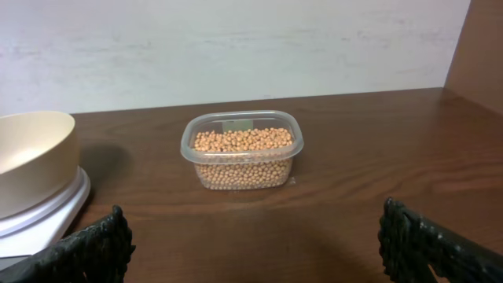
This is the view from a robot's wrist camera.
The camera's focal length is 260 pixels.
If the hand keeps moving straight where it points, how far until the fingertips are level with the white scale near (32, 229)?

Roughly 5.5 inches ahead of the tips.

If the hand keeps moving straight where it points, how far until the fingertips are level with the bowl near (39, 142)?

Roughly 9.9 inches ahead of the tips.

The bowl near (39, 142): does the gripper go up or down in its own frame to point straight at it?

For pointing at the bowl near (39, 142), the required vertical shift in the tool frame is down.

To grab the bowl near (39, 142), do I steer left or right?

Left, that's it.

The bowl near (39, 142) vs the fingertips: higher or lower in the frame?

The bowl near (39, 142) is higher in the frame.

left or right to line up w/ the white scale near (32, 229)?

Confirmed: left.

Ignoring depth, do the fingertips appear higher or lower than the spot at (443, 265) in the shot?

In the shot, the fingertips appear higher than the spot at (443, 265).

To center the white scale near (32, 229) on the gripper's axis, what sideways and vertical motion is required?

Shift 9.5 inches to the left and 5.3 inches down.

